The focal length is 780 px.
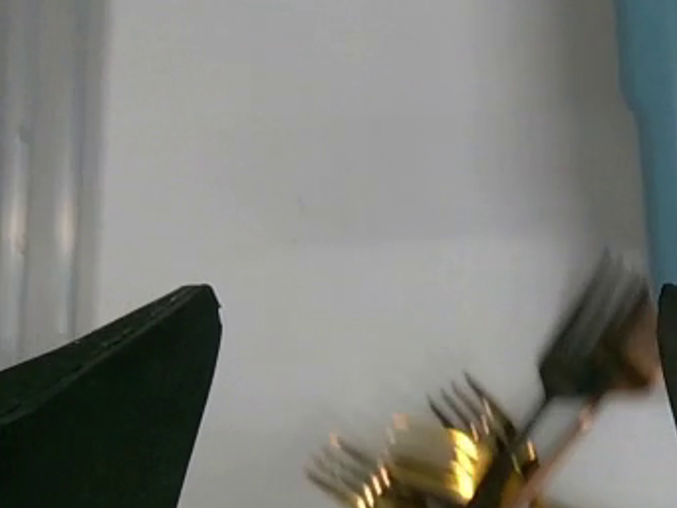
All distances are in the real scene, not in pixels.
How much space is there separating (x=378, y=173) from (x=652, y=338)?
0.135 metres

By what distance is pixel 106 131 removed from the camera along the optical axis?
0.393m

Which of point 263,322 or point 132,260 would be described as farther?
point 132,260

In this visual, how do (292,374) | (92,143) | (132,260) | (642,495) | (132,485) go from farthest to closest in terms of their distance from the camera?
(92,143) > (132,260) > (292,374) > (642,495) > (132,485)

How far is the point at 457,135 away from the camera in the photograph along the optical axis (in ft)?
1.091

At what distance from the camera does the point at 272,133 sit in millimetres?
362

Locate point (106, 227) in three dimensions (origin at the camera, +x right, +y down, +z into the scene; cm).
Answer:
(-10.8, -1.3, 38.7)

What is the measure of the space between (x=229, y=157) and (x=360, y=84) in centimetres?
7.0

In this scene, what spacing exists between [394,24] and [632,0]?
0.467ft

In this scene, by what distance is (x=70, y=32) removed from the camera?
0.424 m

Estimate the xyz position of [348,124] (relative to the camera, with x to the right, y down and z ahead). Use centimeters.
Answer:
(0.5, -5.8, 35.0)

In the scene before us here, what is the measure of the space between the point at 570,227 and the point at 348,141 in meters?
0.106

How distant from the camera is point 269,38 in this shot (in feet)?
1.207

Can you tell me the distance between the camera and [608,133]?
12.21 inches

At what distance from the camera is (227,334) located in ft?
1.181

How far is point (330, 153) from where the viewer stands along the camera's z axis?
0.352 metres

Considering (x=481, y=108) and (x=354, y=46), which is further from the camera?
(x=354, y=46)
